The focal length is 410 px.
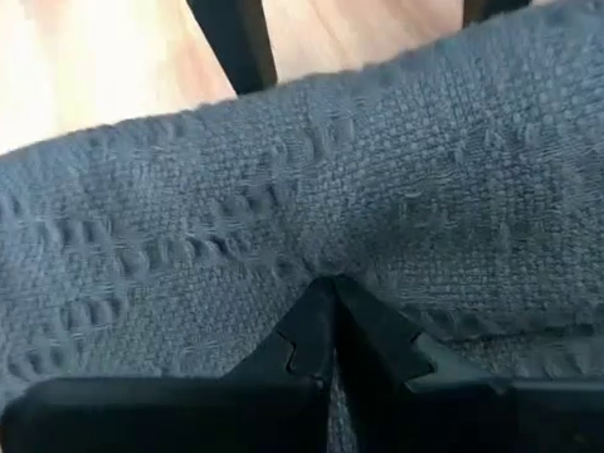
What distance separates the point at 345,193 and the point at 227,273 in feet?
0.124

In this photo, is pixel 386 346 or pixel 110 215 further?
pixel 110 215

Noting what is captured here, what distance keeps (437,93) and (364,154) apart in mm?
22

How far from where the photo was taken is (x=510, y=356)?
9.6cm

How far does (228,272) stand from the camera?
0.356 feet

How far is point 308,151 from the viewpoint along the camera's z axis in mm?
103

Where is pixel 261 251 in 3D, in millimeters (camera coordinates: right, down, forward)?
(-11, 6, 107)

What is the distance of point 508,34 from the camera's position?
9.9cm

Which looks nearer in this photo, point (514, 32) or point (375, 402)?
point (375, 402)

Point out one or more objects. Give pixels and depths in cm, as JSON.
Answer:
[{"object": "woven cloth", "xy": [398, 203], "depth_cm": 10.0}]

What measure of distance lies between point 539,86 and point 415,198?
0.125 feet

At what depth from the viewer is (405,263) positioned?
0.337ft

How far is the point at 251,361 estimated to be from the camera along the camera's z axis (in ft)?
0.207

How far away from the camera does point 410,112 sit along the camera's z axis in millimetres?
99

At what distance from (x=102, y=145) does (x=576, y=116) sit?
123 millimetres

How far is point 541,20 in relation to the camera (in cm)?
9.8

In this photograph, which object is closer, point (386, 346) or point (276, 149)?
point (386, 346)

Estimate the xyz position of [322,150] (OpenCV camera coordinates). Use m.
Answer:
(0.005, -0.019, 0.102)
